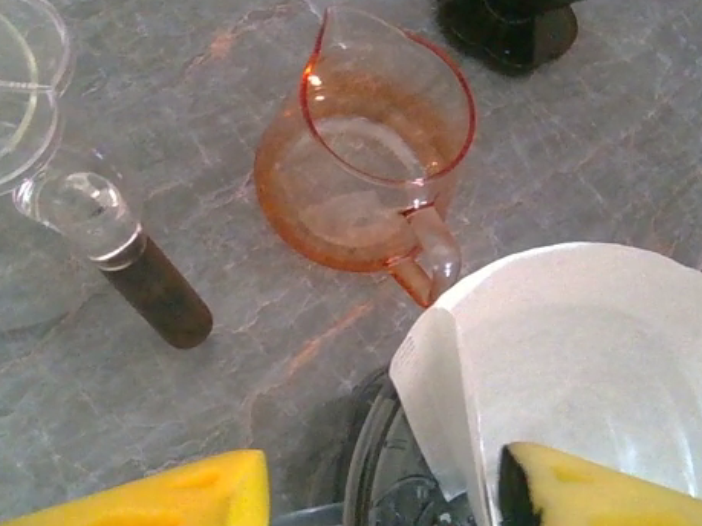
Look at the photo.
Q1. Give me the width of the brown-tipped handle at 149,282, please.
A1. 2.1 centimeters

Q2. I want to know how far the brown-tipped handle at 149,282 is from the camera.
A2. 21.4 centimeters

